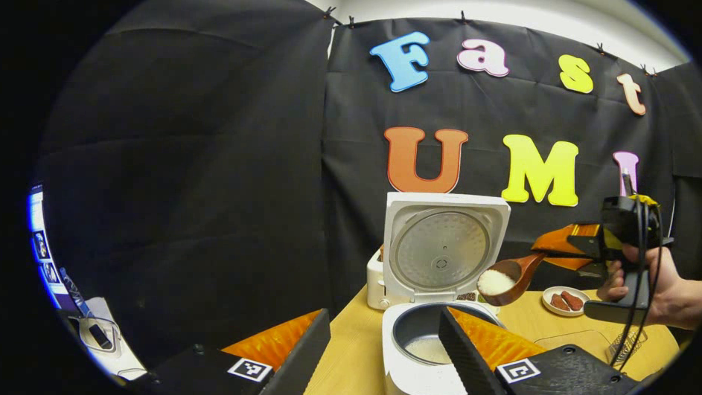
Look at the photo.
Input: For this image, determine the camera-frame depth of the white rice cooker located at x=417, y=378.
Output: About 7.5 inches
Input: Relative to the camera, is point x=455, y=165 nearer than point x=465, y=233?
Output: No
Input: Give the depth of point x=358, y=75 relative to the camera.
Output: About 34.9 inches
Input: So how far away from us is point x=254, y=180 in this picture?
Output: About 28.5 inches
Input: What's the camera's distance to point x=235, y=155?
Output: About 26.2 inches
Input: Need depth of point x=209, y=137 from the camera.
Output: About 23.4 inches
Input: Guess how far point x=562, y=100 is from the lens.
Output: About 22.6 inches
